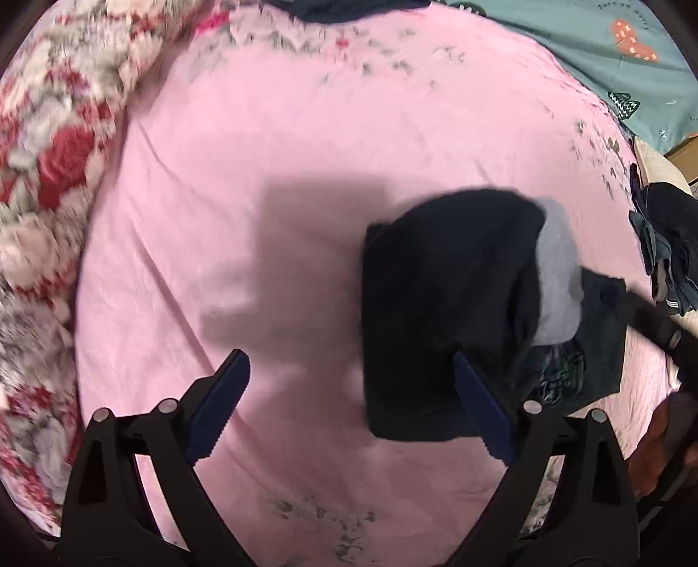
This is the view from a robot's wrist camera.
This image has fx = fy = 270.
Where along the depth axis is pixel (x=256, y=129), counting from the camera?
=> 19.3 cm
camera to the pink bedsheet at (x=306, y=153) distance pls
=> 19.6 cm
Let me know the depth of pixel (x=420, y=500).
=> 15.3 cm
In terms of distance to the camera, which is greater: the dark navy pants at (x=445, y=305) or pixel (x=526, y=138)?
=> pixel (x=526, y=138)
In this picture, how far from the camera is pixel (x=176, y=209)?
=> 17.0 cm
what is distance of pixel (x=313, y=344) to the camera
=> 17.2 cm
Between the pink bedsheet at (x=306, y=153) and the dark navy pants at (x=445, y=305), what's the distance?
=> 15.6 cm
